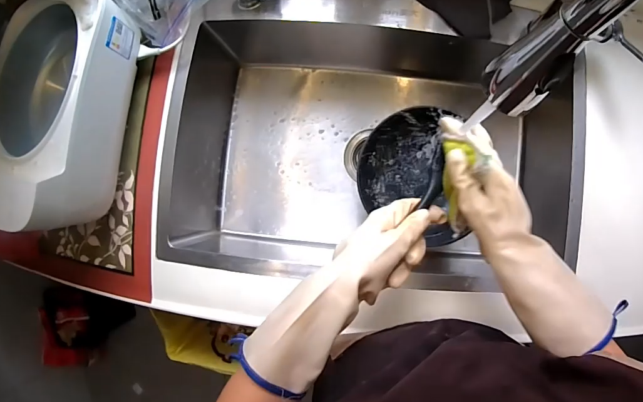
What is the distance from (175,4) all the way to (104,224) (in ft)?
1.16

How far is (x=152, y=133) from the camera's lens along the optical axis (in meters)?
0.56

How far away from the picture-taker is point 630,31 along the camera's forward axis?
480mm

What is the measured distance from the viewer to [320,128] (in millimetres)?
752

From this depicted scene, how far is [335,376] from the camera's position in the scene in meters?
0.41

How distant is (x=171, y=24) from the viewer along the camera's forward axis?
506 millimetres

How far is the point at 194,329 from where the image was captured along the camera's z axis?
0.74 meters

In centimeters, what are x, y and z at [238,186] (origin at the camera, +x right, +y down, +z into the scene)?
(-16.8, -2.8, 76.6)

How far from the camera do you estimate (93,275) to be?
1.903ft

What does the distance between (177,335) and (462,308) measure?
548 millimetres

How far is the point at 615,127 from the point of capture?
0.48m

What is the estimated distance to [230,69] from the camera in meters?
0.75

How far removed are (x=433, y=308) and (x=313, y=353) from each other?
187 mm

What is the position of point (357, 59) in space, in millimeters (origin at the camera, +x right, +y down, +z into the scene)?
(80, -357, 933)

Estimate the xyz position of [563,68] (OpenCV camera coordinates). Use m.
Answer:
(0.155, -0.090, 0.207)
